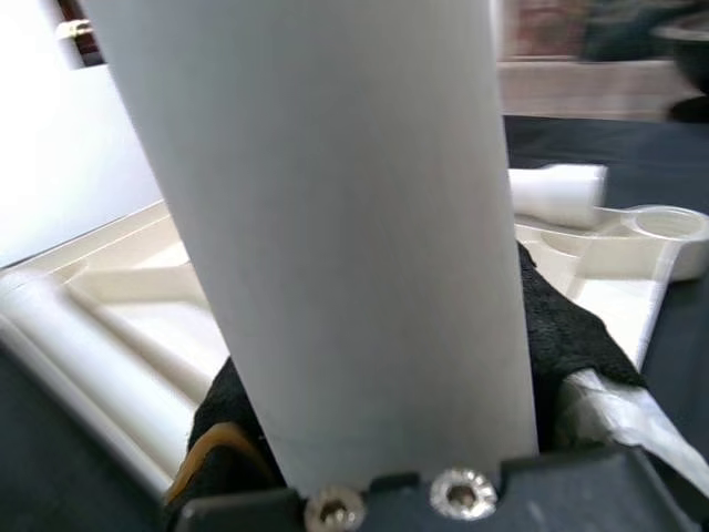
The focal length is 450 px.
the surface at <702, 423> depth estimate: 20.0 centimeters
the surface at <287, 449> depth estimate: 6.2 centimeters
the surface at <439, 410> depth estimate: 5.8 centimeters
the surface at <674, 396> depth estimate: 21.2 centimeters
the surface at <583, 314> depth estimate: 6.9 centimeters
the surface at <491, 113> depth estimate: 5.3 centimeters
